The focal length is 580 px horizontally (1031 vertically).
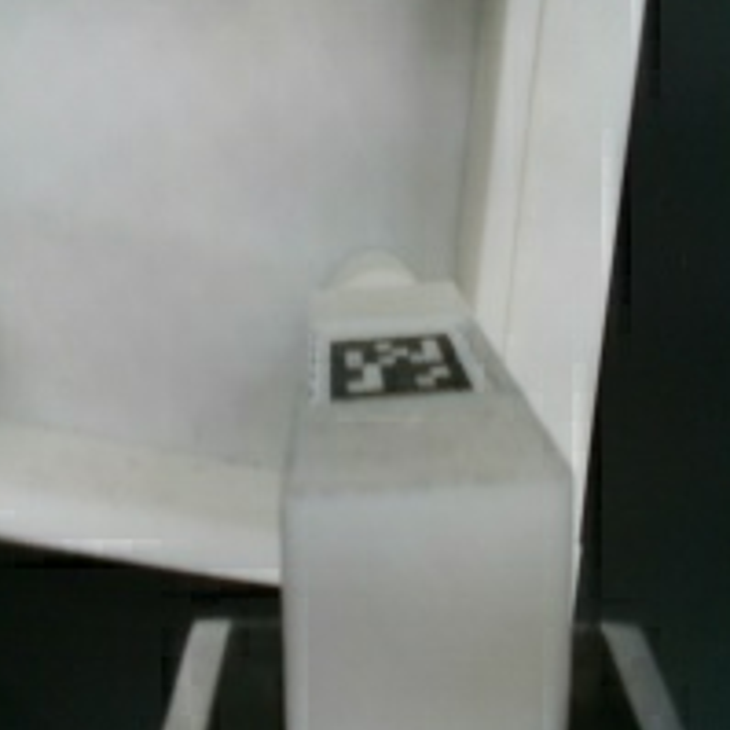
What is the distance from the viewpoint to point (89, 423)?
152 millimetres

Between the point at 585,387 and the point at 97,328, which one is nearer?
the point at 585,387

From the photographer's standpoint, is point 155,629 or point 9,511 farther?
point 155,629

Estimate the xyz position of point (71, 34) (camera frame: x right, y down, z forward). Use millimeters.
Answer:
(-71, -45, 142)

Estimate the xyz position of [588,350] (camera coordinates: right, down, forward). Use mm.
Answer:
(49, -2, 127)

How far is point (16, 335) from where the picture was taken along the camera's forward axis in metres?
0.149

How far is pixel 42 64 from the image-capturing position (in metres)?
0.142

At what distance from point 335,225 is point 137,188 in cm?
5.0

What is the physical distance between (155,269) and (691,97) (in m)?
0.140

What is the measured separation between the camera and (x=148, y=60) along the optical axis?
0.143 metres

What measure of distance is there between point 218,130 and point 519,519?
0.109 meters

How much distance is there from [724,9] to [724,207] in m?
0.028

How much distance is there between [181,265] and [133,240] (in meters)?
0.012

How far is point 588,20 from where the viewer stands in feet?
0.391

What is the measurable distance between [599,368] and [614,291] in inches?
0.48

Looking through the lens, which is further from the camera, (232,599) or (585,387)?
(232,599)

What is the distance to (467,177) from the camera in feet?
0.466

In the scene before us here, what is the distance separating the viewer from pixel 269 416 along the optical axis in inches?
6.04

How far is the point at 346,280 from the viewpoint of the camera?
0.140 m

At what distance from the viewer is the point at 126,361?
15.1 cm

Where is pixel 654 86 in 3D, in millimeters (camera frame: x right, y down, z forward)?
(74, -40, 148)
